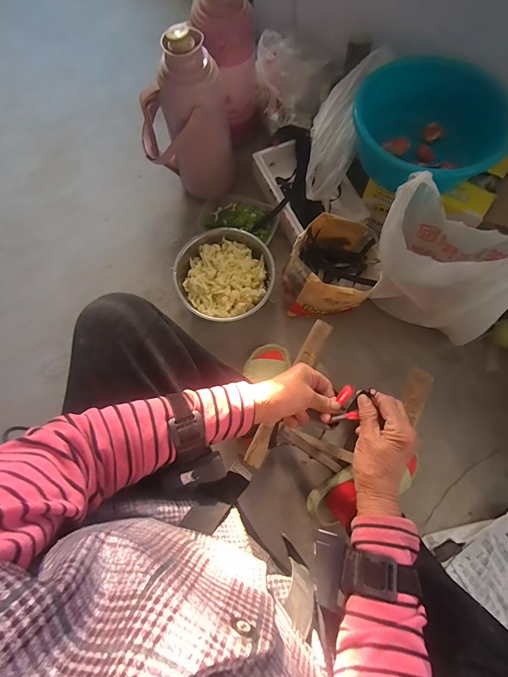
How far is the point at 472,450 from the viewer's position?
0.773 meters

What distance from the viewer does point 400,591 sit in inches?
12.66

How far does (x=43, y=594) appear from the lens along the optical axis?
0.160 m

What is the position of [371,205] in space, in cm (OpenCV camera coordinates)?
(30.5, -34.6, 87.7)

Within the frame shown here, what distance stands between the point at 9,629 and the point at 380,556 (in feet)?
1.037

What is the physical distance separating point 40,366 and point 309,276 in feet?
2.316

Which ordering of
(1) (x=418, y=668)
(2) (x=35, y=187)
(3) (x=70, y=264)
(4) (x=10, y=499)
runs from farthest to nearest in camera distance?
(2) (x=35, y=187)
(3) (x=70, y=264)
(1) (x=418, y=668)
(4) (x=10, y=499)

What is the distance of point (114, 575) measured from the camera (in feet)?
0.641

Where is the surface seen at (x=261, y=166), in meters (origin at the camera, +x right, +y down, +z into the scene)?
(0.019, -0.463, 0.909)

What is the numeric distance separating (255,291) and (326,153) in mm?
358

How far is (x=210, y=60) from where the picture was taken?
679 mm

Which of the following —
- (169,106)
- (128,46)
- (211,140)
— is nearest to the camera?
(169,106)

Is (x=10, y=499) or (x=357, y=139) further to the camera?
(x=357, y=139)

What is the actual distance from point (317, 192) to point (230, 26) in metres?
0.407

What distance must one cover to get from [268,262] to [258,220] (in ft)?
0.485

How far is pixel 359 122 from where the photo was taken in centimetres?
71.8

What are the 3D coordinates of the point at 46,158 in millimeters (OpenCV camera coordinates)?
(-640, -553, 1041)

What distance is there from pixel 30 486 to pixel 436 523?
793 millimetres

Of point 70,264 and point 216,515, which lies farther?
point 70,264

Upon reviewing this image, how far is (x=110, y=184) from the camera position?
39.04 inches

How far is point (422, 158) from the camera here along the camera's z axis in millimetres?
796

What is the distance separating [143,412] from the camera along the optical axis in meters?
0.366
